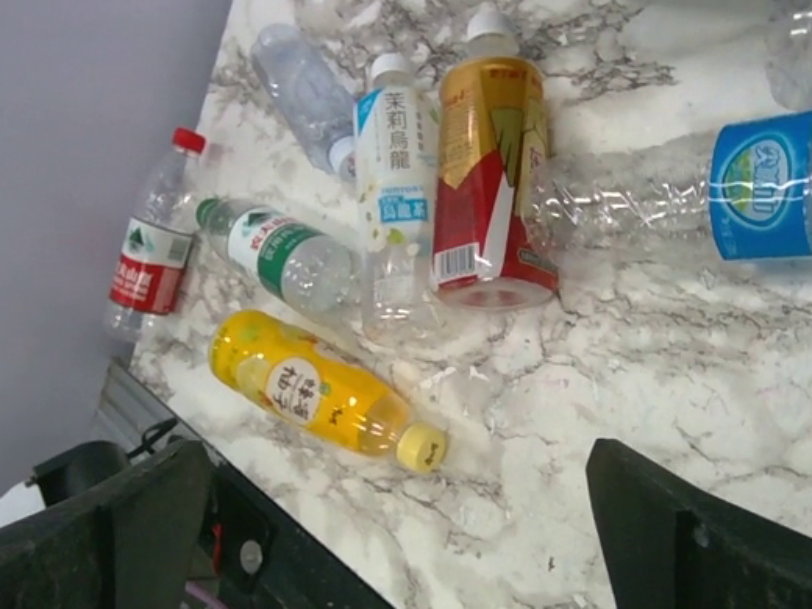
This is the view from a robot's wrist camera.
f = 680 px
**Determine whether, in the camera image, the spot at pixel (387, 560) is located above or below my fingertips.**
below

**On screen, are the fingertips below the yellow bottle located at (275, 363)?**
yep

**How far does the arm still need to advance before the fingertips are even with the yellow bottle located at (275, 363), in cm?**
24.0 centimeters

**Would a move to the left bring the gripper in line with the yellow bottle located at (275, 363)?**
yep

